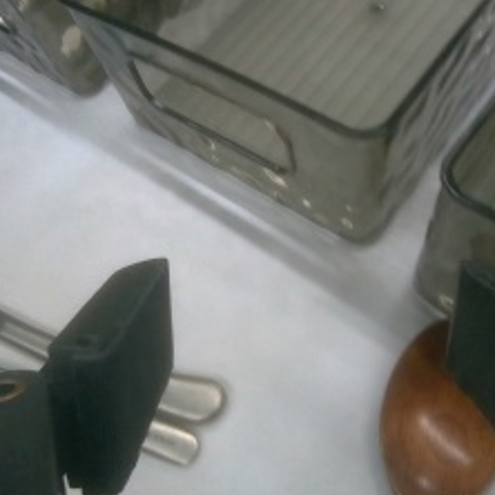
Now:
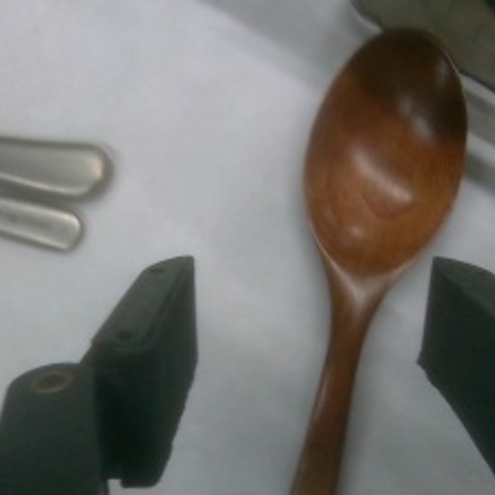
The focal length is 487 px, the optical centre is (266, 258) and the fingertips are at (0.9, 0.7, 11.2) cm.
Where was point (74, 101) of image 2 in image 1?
[203, 343]
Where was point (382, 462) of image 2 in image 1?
out of view
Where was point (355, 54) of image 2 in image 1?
[421, 333]
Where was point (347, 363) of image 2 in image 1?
out of view
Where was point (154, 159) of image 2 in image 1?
[260, 394]
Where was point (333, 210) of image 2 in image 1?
[403, 454]
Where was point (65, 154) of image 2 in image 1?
[194, 386]
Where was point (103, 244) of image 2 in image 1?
[214, 462]
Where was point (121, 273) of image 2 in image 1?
[226, 489]
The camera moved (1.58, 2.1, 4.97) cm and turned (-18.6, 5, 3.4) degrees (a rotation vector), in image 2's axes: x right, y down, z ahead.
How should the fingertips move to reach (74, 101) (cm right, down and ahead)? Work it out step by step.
In image 1: (203, 343)
Lens distortion: small
Corrected for the turn = (203, 343) rotated by (18.6, -5, -3.4) degrees = (160, 188)
Parallax in y = 188 - 101 = 87 px
Pixels from centre = 188 - 258 = -70 px
Depth = (focal length · move down - pixels from centre · move ahead) / parallax = (487 · 2.1 - (-70) · 4.97) / 87 = (1022.7 - (-347.9)) / 87 = 1370.6 / 87 = 15.8 cm
Right of the camera = (x - centre x) · depth / focal length = (74 - 266) · 15.8 / 487 = -6.2 cm
Down from the camera = (y - centre y) · depth / focal length = (101 - 258) · 15.8 / 487 = -5.1 cm
Offset = (right, down, depth) - fingertips = (-6.2, -5.1, 15.8) - (0.9, 0.7, 11.2) = (-7.1, -5.8, 4.6) cm
If I closed now, would that point be between the fingertips? no
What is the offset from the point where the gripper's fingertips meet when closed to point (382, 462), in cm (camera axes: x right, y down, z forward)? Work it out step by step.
In image 1: out of view, so can't triangulate
Estimated depth ≈ 13.3 cm
Right of the camera = (x - centre x) · depth / focal length = (382 - 266) · 13.3 / 487 = 3.2 cm
Down from the camera = (y - centre y) · depth / focal length = (462 - 258) · 13.3 / 487 = 5.6 cm
Offset = (right, down, depth) - fingertips = (3.2, 5.6, 13.3) - (0.9, 0.7, 11.2) = (2.3, 4.9, 2.1) cm
If I closed now, would that point be between the fingertips? no
